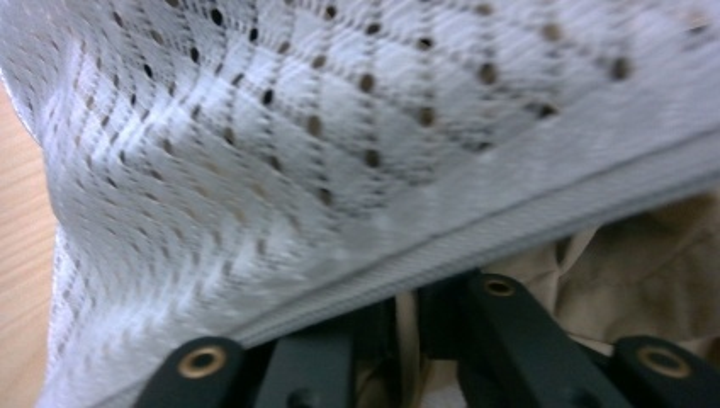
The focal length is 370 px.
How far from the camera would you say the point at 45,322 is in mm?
131

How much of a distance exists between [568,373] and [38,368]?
6.15 inches

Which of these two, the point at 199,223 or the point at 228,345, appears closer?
the point at 228,345

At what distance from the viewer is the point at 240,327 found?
6.5cm

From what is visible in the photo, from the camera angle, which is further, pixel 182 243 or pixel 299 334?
pixel 182 243

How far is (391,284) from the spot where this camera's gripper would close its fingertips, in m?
0.049

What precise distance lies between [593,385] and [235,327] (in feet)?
0.182

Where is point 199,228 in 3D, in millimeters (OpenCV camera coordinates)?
(-37, 6, 84)

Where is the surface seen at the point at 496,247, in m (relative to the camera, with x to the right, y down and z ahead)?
(0.023, 0.007, 0.063)

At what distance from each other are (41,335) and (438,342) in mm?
138

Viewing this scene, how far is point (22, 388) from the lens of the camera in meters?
0.118

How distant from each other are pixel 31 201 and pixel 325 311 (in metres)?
0.176

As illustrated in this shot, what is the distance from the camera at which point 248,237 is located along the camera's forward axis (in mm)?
78

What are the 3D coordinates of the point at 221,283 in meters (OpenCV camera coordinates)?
(-0.025, 0.014, 0.066)

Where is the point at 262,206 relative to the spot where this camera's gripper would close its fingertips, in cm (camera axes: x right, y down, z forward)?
(-3.0, -0.7, -3.7)

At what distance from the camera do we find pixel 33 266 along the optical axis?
0.145 m

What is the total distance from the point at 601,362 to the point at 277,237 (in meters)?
0.060

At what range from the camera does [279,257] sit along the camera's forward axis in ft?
0.220

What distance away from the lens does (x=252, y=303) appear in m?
0.064

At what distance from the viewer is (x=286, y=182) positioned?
74mm

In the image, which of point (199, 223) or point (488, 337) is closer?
point (488, 337)

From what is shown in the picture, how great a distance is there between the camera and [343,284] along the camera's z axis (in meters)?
0.061

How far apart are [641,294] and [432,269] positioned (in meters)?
0.088

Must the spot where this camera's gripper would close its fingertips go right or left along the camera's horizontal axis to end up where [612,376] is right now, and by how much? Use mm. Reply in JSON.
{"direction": "right", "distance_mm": 28}
